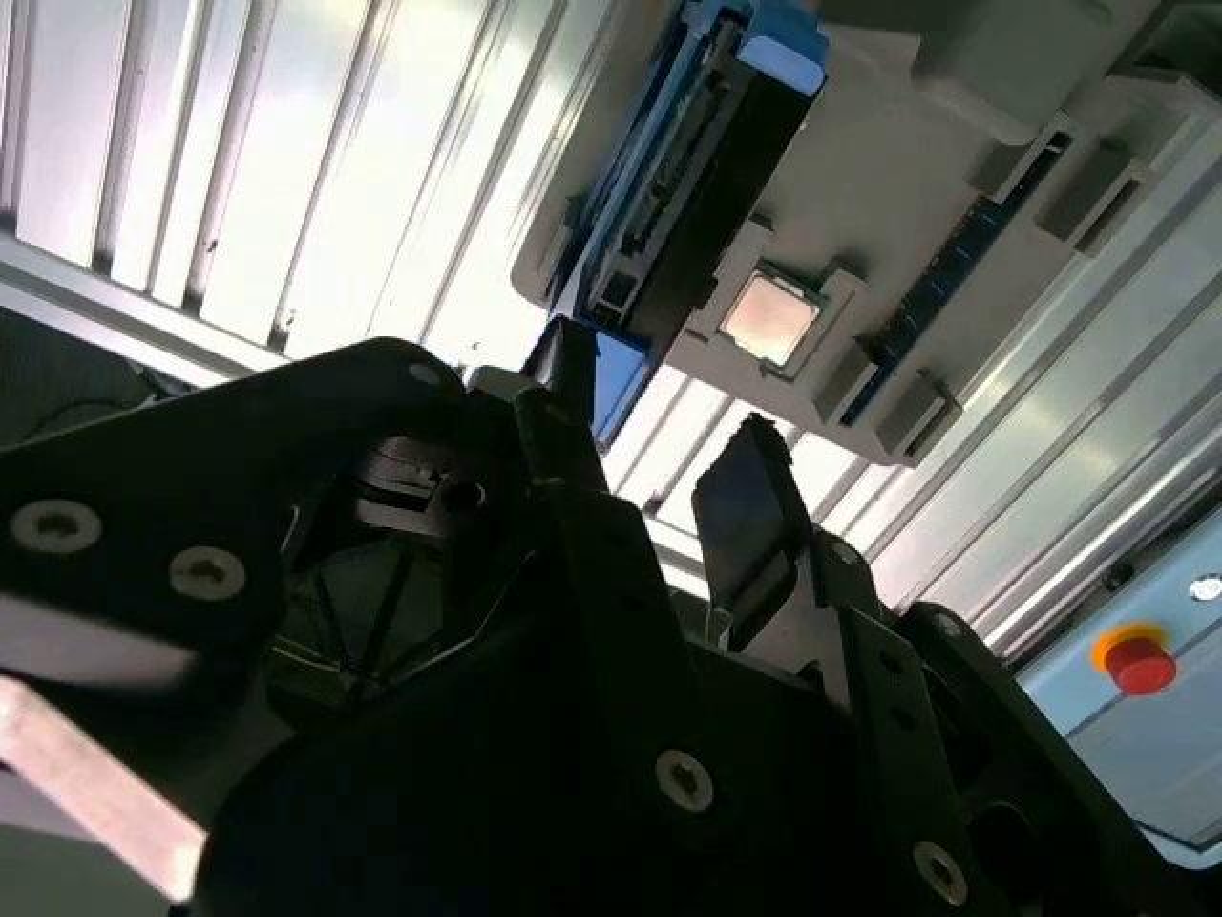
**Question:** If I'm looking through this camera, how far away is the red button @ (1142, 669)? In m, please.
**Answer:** 0.378 m

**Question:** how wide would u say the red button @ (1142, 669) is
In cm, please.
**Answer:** 2.7 cm

